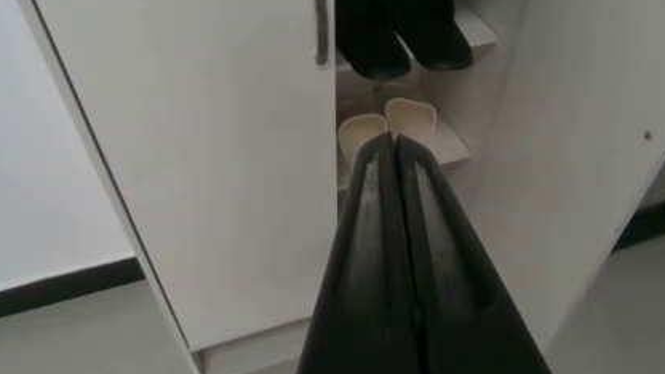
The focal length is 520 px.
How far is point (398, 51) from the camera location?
599mm

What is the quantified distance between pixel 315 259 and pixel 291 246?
0.053m

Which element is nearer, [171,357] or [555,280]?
[555,280]

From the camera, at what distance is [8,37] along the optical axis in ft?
2.149

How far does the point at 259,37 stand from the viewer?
45.7cm

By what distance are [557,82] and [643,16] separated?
133 mm

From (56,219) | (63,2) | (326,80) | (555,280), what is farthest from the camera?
(56,219)

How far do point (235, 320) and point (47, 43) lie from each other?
46.5cm

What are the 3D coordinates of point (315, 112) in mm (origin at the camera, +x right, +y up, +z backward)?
(-17, 76, -538)

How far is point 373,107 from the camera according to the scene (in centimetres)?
84.3

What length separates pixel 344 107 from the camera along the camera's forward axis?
0.822 metres

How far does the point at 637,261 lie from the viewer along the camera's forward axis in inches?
46.05

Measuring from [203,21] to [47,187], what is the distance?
529mm

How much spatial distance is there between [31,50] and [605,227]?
71.9 cm

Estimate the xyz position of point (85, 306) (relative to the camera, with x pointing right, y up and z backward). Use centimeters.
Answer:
(-45.0, -21.7, -98.3)

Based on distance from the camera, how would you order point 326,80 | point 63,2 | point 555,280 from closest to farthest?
1. point 63,2
2. point 326,80
3. point 555,280

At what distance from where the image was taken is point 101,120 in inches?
18.05

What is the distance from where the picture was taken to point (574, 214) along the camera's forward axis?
2.011 feet

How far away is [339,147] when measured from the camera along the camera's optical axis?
789 mm

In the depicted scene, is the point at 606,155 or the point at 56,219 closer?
the point at 606,155

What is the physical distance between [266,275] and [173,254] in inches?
5.36

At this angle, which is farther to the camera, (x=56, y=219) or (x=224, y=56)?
(x=56, y=219)

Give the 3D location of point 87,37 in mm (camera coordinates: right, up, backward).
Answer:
(-187, 114, -406)
